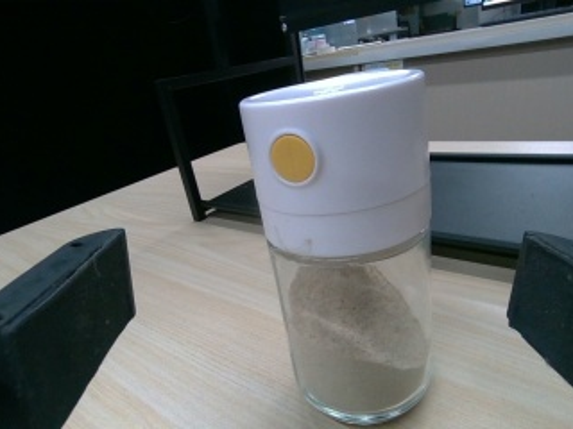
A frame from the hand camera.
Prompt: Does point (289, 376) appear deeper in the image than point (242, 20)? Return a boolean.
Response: false

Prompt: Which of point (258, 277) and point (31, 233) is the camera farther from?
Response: point (31, 233)

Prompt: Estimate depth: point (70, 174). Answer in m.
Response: 1.227

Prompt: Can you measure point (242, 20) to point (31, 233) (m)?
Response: 1.162

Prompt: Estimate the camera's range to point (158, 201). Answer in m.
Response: 0.463

